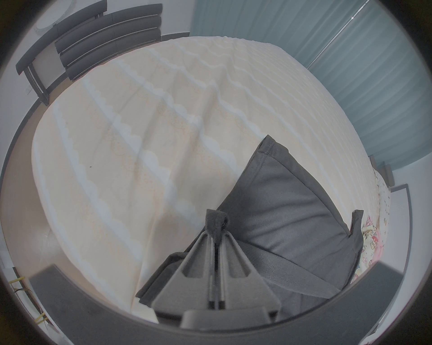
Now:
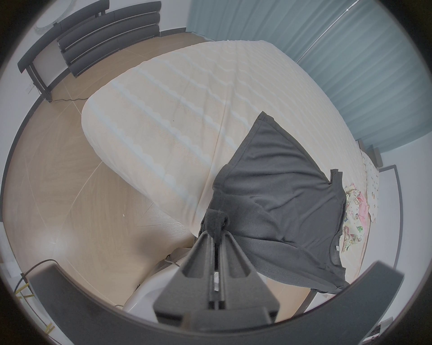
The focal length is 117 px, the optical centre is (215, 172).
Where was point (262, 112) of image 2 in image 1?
[268, 136]
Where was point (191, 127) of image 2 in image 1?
[114, 181]
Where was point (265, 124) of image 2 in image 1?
[271, 162]
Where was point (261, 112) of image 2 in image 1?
[265, 138]
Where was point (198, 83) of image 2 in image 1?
[154, 88]
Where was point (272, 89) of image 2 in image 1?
[283, 95]
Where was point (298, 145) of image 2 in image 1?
[322, 192]
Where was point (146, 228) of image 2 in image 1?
hidden
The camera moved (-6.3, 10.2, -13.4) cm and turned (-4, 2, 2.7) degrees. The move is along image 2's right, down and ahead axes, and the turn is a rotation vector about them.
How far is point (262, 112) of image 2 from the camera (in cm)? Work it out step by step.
Match in image 1: (268, 136)
Lens distortion: too large to triangulate
Estimated depth ≈ 30.1 cm
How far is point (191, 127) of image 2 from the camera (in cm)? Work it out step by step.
Match in image 1: (114, 181)
Lens distortion: too large to triangulate
Estimated depth ≈ 23.4 cm
